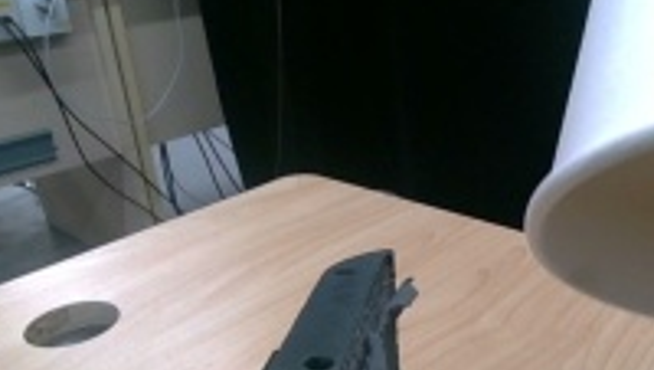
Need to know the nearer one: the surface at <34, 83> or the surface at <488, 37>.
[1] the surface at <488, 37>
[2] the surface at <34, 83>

1

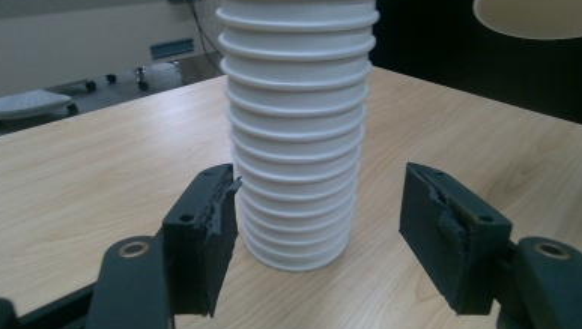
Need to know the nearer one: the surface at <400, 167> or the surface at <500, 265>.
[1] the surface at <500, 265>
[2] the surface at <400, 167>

1

